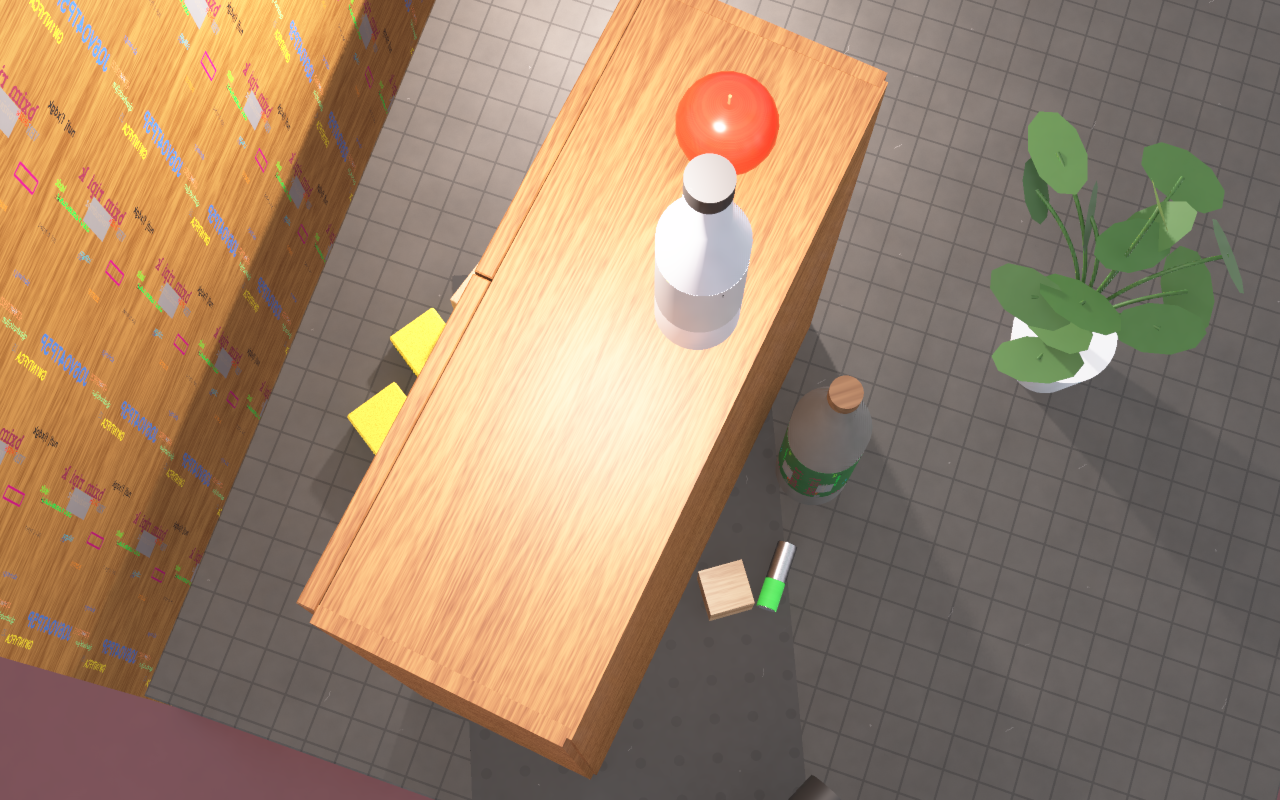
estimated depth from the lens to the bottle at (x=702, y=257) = 0.97 metres
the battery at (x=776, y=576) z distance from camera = 1.64 metres
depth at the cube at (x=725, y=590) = 1.61 metres
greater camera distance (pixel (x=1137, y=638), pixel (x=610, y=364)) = pixel (x=1137, y=638)
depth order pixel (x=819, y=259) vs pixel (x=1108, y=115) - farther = pixel (x=1108, y=115)
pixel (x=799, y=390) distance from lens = 1.71 metres
